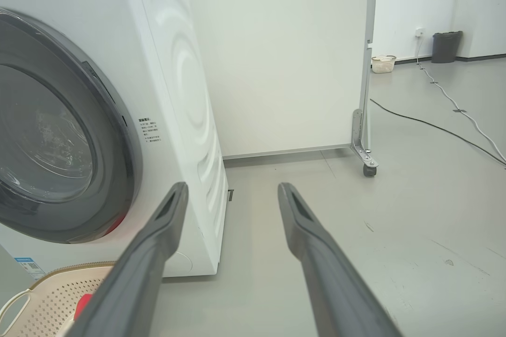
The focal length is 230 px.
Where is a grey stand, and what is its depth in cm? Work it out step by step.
Location: (370, 164)
Opposite edges: (353, 116), (370, 176)
Size in pixels = sqrt((370 - 353)^2 + (176 - 116)^2) = 62 px
Real size ≈ 22.0 cm
Depth = focal length * real size / size in pixels = 230 * 22.0 / 62 = 81.6 cm
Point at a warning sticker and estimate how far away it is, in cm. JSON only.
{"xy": [25, 261], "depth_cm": 60.9}
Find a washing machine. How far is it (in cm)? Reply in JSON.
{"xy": [70, 127], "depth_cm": 40.2}
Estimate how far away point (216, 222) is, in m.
0.619
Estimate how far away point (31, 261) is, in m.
0.604
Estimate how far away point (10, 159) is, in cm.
46.2
